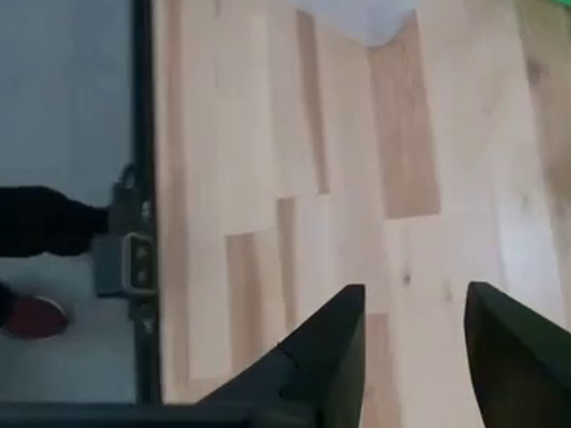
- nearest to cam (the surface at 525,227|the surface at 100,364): the surface at 525,227
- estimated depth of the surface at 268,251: 0.419 metres
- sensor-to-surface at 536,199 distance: 0.386 metres
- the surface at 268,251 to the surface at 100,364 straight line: 0.934 metres
